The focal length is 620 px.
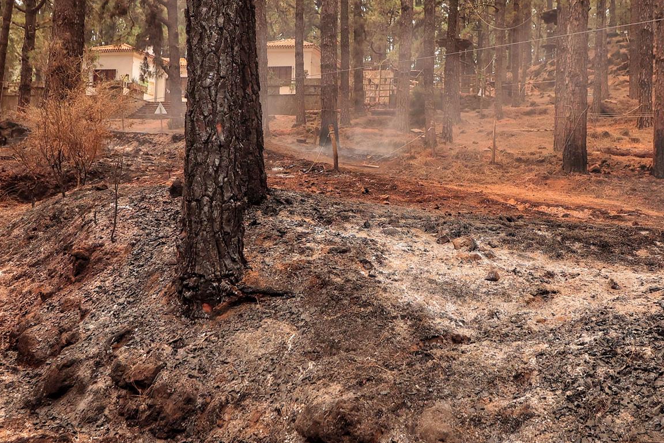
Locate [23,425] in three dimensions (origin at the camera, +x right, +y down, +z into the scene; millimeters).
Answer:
(-2013, 1328, 4192)

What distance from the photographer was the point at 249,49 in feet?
16.8

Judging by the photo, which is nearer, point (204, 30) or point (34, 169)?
point (204, 30)

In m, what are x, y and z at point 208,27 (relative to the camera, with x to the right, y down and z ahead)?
(-0.96, -1.52, 4.76)

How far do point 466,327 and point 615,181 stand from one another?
807cm

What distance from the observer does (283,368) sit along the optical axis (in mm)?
4111

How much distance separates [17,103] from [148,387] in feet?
86.2

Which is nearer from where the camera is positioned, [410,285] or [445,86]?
[410,285]

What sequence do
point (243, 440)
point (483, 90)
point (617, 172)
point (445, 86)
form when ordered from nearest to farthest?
point (243, 440)
point (617, 172)
point (445, 86)
point (483, 90)

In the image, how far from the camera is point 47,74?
10.3m

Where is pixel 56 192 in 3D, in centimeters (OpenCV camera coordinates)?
(-427, -47, 967)

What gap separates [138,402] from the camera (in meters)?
4.15

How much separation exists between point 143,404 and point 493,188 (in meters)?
8.01

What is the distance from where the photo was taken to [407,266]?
210 inches

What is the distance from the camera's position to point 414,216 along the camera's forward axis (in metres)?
6.82

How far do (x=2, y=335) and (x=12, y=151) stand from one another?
7.31m

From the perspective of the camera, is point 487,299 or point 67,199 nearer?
point 487,299

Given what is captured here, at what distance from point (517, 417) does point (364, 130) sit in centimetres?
1618

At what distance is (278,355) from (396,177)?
7723 millimetres

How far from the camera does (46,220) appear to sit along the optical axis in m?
7.62

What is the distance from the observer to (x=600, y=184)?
1103 centimetres

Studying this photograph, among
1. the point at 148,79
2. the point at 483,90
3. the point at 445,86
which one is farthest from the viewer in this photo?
the point at 148,79

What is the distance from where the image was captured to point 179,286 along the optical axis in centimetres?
486
